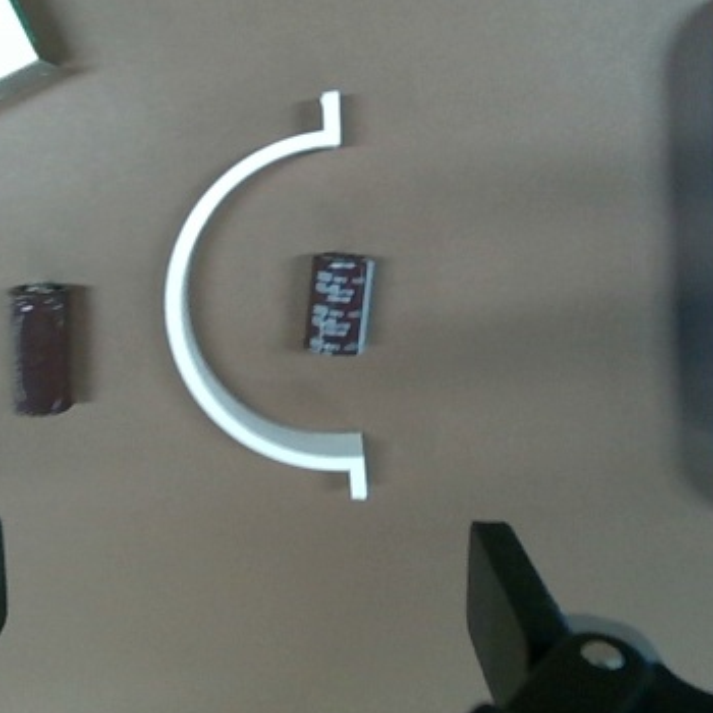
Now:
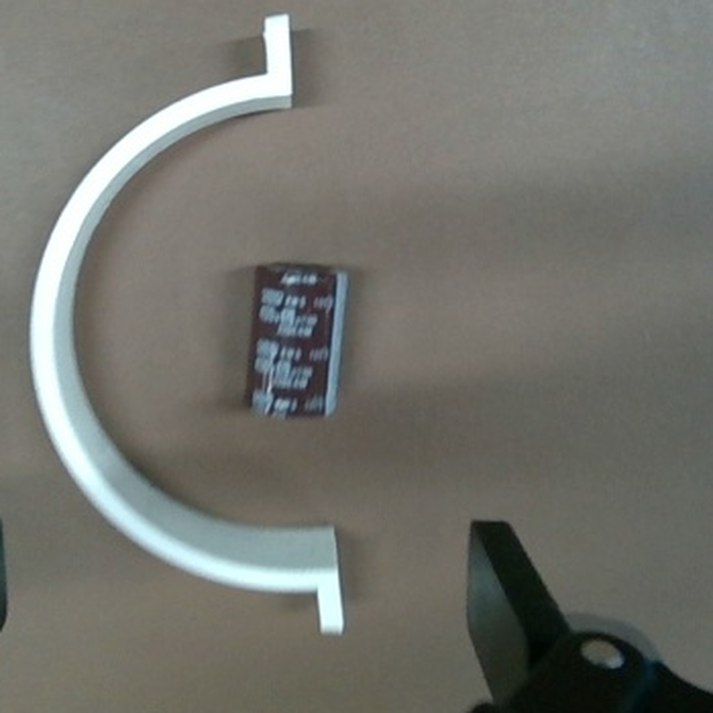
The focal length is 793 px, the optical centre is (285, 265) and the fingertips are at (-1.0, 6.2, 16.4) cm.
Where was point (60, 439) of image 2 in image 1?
[181, 369]
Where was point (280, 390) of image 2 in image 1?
[328, 337]
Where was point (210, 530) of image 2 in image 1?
[279, 432]
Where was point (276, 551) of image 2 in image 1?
[322, 446]
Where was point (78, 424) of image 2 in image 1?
[192, 360]
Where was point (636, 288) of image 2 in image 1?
[573, 273]
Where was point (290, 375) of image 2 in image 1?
[335, 327]
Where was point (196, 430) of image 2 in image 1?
[270, 363]
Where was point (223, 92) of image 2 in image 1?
[294, 141]
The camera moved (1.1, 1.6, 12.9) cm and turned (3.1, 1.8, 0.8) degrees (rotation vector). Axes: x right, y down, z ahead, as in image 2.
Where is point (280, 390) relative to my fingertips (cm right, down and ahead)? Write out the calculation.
Match in image 1: (328, 337)
Lens distortion: small
Without the rotation = (328, 337) rotated by (-3.1, -1.8, -0.8) degrees = (305, 380)
Disparity in x = 305 - 280 = 25 px
Pixels from centre = 305 - 285 = 20 px
Depth = (focal length · move right - pixels from centre · move ahead) / disparity = (793 · 1.1 - 20 · 12.9) / 25 = (872.3 - 258) / 25 = 614.3 / 25 = 24.6 cm
Right of the camera = (x - centre x) · depth / focal length = (280 - 285) · 24.6 / 793 = -0.2 cm
Down from the camera = (y - centre y) · depth / focal length = (390 - 265) · 24.6 / 793 = 3.9 cm
From the fingertips = (right, down, depth) - fingertips = (-0.2, 3.9, 24.6) - (-1.0, 6.2, 16.4) = (0.8, -2.3, 8.2) cm
If I closed now, would that point be between the fingertips? no
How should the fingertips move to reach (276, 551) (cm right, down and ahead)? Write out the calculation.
Match in image 1: (322, 446)
Lens distortion: small
Without the rotation = (322, 446) rotated by (-3.1, -1.8, -0.8) degrees = (300, 491)
Disparity in y = 491 - 551 = -60 px
Pixels from centre = 491 - 265 = 226 px
Depth = (focal length · move down - pixels from centre · move ahead) / disparity = (793 · 1.6 - 226 · 12.9) / (-60) = (1268.8 - 2915.4) / (-60) = -1646.6 / (-60) = 27.4 cm
Right of the camera = (x - centre x) · depth / focal length = (276 - 285) · 27.4 / 793 = -0.3 cm
Down from the camera = (y - centre y) · depth / focal length = (551 - 265) · 27.4 / 793 = 9.9 cm
From the fingertips = (right, down, depth) - fingertips = (-0.3, 9.9, 27.4) - (-1.0, 6.2, 16.4) = (0.7, 3.7, 11.0) cm
If I closed now, would that point be between the fingertips? no
